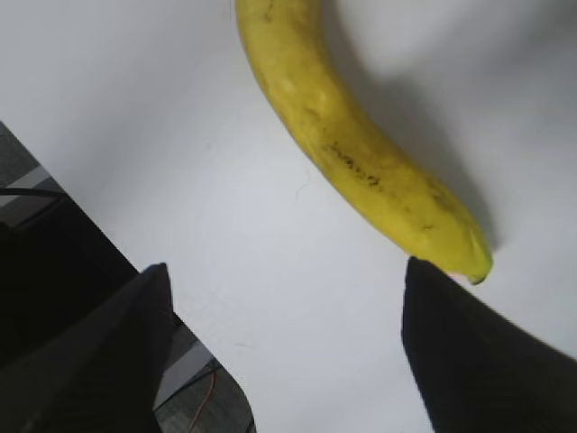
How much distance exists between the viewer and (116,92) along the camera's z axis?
0.268 metres

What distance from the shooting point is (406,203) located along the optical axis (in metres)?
0.190

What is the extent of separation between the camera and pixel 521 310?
233 mm

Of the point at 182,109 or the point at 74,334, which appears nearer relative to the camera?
the point at 74,334

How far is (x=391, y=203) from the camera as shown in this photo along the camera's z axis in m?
0.190

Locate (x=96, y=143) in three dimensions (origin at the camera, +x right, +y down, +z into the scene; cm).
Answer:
(-12.3, -3.6, 28.2)

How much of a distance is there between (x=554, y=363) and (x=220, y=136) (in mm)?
212

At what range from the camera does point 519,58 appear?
0.206 meters

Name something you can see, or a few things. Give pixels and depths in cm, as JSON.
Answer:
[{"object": "banana", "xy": [361, 158], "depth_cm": 18.8}]

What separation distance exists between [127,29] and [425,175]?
0.186 m

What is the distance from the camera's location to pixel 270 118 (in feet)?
0.805

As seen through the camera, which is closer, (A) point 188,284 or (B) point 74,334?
(B) point 74,334

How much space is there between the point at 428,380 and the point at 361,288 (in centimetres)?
15.3

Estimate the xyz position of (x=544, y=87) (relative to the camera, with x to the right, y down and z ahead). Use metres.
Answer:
(0.117, -0.052, 0.206)

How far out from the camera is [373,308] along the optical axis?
10.11 inches

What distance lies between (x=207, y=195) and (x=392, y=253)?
0.374 ft

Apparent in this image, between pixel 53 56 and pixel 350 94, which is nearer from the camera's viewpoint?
pixel 350 94

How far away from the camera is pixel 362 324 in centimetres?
26.1
